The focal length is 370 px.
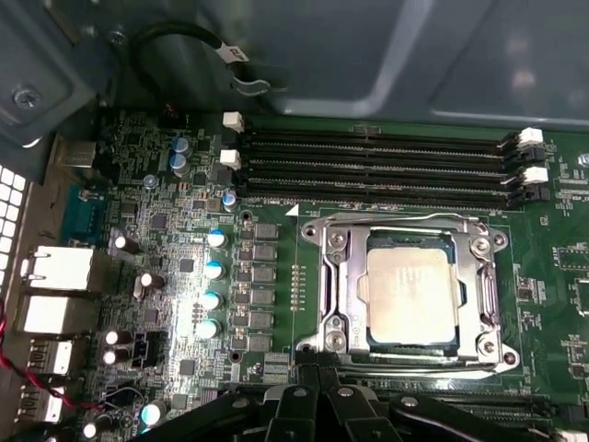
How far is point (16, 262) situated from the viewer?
139mm

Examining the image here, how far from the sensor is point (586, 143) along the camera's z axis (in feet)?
0.643

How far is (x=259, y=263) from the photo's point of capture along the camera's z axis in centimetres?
17.3

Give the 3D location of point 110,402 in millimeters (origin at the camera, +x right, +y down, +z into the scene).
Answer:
(-75, 72, 147)

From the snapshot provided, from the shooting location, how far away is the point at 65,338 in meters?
0.151

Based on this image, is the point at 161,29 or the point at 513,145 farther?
the point at 513,145

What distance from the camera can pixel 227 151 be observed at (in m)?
0.169

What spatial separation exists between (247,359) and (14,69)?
13.8 centimetres

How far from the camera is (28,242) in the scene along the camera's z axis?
0.144m

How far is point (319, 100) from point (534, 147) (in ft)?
0.353

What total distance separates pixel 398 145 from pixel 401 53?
0.049m

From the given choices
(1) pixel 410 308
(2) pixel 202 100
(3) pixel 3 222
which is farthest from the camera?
(2) pixel 202 100

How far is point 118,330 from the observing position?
16.7 centimetres

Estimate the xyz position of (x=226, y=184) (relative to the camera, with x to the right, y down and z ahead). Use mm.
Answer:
(-31, -19, 166)

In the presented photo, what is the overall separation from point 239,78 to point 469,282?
144 millimetres

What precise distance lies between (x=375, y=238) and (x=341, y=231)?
1.8 cm

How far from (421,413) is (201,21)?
6.16 inches

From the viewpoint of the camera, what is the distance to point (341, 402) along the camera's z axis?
0.354ft

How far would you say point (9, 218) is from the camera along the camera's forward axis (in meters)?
0.136

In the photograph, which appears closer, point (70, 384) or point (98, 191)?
point (70, 384)

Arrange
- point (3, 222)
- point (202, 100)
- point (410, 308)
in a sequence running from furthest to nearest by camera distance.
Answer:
point (202, 100)
point (410, 308)
point (3, 222)

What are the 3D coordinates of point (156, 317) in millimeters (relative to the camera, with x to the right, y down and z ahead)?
(-64, 43, 169)

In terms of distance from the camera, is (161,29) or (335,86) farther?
(335,86)
